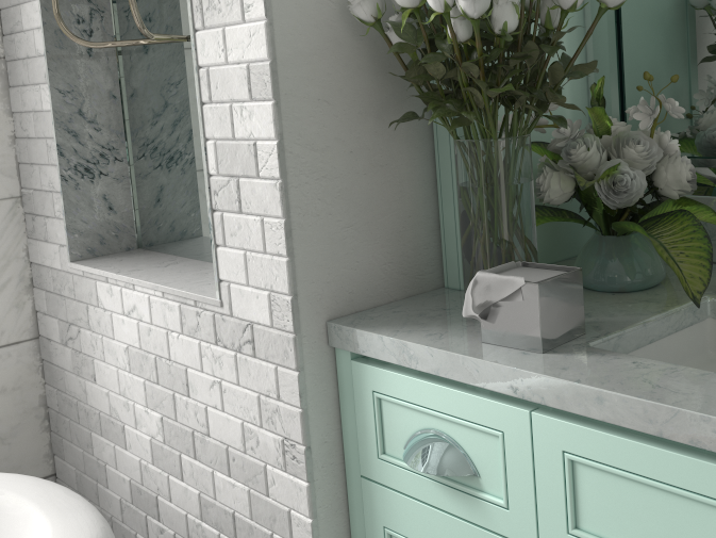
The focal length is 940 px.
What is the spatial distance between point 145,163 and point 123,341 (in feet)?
1.49

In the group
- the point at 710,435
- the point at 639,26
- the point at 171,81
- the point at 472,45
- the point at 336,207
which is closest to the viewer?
the point at 710,435

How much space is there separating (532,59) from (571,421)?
568 mm

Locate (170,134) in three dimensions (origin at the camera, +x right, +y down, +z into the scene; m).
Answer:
(-0.44, -0.32, 2.22)

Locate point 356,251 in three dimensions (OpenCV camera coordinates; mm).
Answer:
(-2, -31, 1712)

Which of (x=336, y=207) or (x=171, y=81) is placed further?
(x=171, y=81)

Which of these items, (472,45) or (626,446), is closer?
(626,446)

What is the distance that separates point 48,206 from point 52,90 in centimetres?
31

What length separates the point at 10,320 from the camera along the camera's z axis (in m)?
2.55

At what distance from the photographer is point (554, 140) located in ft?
5.71

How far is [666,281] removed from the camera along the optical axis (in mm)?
1752

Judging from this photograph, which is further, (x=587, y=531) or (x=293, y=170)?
(x=293, y=170)

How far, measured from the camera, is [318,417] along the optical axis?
1.70 meters

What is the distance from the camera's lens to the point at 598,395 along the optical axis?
1242 millimetres

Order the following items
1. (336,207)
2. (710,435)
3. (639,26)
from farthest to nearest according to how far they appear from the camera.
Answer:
(639,26) > (336,207) > (710,435)

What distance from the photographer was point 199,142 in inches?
83.7

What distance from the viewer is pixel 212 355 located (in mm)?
1878

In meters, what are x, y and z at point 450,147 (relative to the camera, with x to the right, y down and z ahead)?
(0.18, -0.23, 1.77)

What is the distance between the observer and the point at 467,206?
1.57 metres

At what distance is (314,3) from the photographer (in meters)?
1.59

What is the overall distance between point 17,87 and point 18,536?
111 centimetres

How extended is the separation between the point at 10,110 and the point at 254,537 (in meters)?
1.32

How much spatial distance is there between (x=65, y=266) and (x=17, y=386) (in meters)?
0.42
